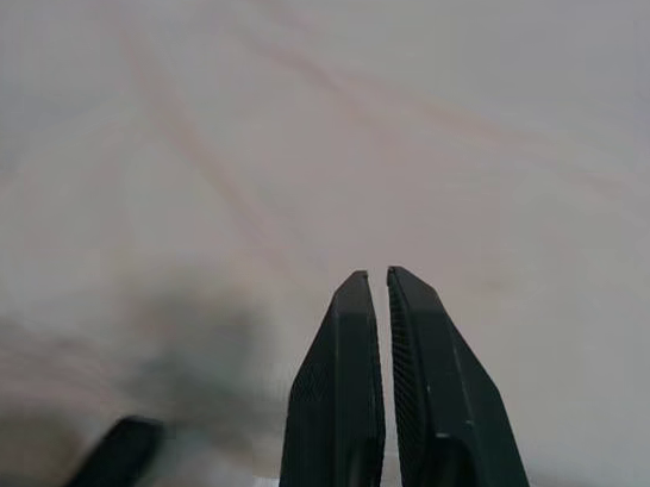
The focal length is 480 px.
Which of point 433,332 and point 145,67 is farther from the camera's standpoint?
point 145,67

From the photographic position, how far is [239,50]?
421 mm

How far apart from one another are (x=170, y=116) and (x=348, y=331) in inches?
13.83

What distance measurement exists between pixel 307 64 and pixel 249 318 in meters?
0.231

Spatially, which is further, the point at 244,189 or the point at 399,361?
the point at 244,189

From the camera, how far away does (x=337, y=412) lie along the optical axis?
0.069 metres

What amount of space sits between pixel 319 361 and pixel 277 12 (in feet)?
1.427

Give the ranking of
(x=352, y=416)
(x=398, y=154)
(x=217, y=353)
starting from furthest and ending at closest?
1. (x=398, y=154)
2. (x=217, y=353)
3. (x=352, y=416)

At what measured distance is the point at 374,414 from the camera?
69 millimetres

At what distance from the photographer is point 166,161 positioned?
37.1 centimetres

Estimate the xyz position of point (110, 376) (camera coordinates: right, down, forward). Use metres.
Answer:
(-0.148, 0.092, 0.338)

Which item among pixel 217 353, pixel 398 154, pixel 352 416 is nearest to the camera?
pixel 352 416

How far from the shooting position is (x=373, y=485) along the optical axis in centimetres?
7.1

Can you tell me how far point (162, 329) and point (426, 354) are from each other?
28.3cm

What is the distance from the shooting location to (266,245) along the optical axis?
35.3cm

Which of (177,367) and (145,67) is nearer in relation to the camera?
(177,367)

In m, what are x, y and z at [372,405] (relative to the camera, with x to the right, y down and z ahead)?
(0.007, 0.023, 0.071)

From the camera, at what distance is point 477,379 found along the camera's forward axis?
7.5 centimetres

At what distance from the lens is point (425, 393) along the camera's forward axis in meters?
0.072

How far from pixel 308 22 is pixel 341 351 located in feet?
1.406

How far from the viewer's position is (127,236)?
0.346 metres

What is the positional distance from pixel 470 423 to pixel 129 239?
320mm

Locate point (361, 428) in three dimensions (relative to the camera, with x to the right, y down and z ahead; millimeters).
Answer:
(5, 25, 67)
